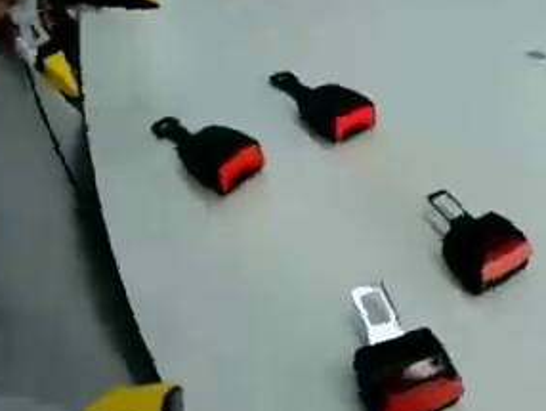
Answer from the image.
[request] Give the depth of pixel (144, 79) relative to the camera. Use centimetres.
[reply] 55.0
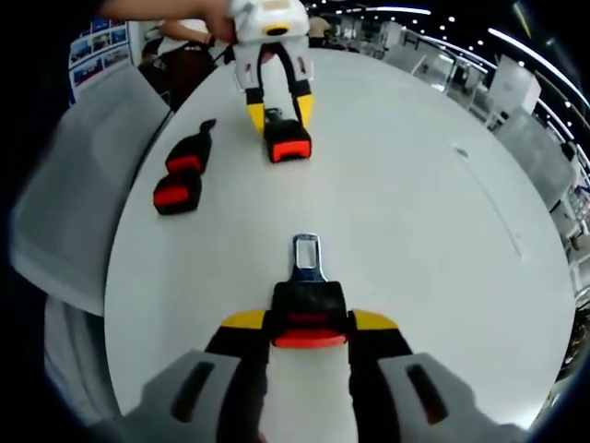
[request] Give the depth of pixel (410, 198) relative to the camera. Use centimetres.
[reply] 20.5
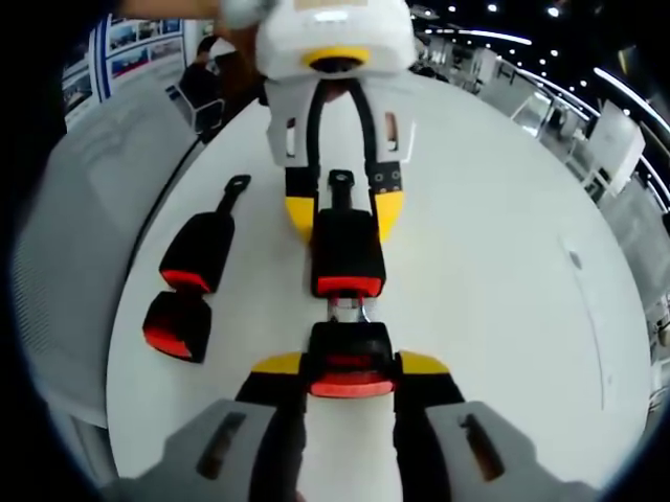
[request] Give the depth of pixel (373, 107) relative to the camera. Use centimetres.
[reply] 11.2
